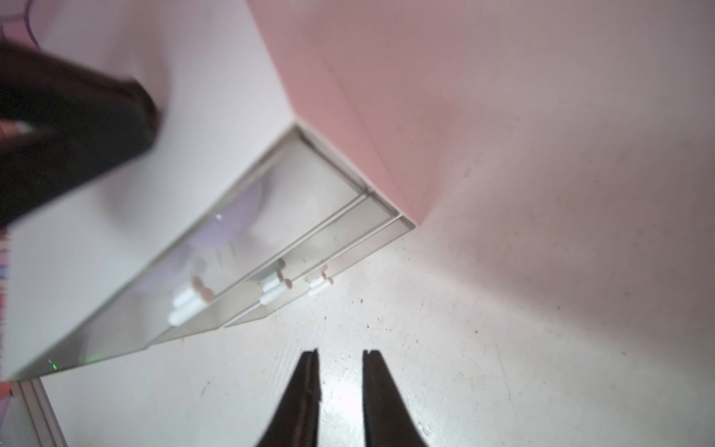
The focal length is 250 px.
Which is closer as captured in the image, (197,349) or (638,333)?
(638,333)

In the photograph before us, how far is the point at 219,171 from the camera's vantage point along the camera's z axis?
0.233ft

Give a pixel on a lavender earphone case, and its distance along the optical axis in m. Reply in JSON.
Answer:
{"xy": [232, 216], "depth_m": 0.082}

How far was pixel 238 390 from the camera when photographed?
0.747 feet

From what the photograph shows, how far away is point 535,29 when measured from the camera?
0.541ft

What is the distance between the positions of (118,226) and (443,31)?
0.232 metres

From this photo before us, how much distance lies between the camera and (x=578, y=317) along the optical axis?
0.442 feet

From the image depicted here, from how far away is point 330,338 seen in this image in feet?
0.641

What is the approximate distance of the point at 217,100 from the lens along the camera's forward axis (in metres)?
0.072

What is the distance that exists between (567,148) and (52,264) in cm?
25.7

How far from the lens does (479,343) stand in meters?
0.152

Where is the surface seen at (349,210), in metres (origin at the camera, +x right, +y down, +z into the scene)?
(0.001, -0.005, 0.110)

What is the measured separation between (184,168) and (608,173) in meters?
0.204

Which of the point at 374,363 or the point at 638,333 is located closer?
the point at 374,363

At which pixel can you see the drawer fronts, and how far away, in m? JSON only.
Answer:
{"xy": [294, 231], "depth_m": 0.108}

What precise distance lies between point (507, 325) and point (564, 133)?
112 millimetres

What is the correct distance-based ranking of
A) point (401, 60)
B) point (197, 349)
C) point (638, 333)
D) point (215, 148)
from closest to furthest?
point (215, 148) < point (638, 333) < point (401, 60) < point (197, 349)

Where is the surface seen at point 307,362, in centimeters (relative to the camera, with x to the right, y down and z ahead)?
(-1.4, 4.4, 8.5)

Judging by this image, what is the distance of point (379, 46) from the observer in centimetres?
21.5
